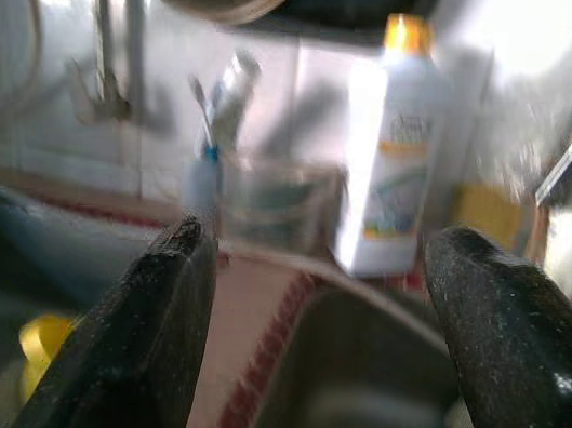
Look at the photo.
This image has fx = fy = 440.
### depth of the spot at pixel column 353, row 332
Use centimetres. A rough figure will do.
43

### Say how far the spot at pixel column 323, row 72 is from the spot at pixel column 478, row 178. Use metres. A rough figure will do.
0.19

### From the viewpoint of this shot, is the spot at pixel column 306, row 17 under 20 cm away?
no

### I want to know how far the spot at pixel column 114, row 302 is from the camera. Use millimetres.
67

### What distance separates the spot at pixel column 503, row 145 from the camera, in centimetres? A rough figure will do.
38

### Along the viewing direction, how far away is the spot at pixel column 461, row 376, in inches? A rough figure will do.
3

